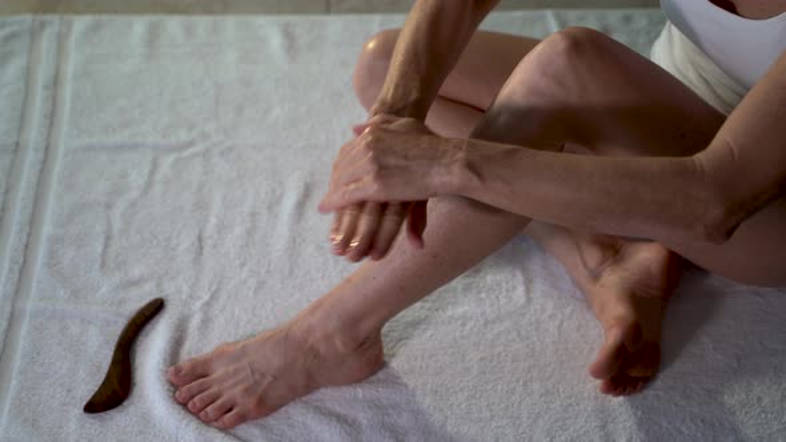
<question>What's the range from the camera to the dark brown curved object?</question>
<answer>Roughly 1.39 m.</answer>
